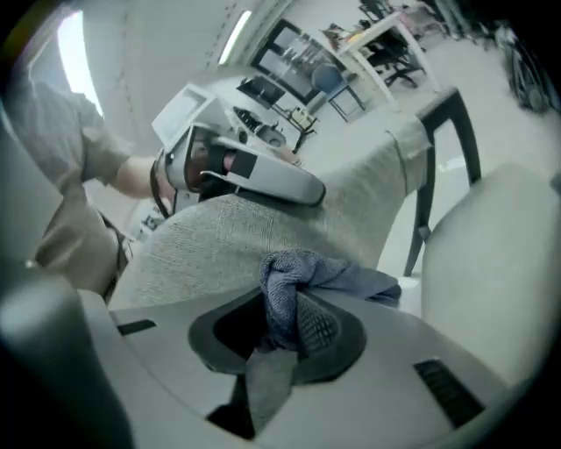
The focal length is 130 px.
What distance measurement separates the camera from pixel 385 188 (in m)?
0.15

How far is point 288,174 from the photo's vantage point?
0.10 metres

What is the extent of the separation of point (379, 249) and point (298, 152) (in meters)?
3.02

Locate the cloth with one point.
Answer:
(303, 280)

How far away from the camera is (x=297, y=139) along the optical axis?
2.81 meters

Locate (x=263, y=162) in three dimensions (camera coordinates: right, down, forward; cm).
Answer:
(-1.5, -4.7, 10.1)

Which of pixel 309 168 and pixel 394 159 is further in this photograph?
pixel 309 168

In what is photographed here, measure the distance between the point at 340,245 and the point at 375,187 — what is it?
9.0 centimetres

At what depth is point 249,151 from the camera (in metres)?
0.10

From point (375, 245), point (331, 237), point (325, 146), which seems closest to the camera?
point (331, 237)

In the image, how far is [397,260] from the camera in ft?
1.69

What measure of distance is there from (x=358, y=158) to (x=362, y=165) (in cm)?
1.0

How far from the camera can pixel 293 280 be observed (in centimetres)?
7.4

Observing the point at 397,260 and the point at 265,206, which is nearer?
the point at 265,206

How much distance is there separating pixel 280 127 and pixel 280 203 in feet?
10.75

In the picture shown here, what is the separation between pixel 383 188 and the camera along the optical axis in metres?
0.15

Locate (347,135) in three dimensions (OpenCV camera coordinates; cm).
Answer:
(84.9, -110.7, 145.0)

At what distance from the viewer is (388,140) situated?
128mm
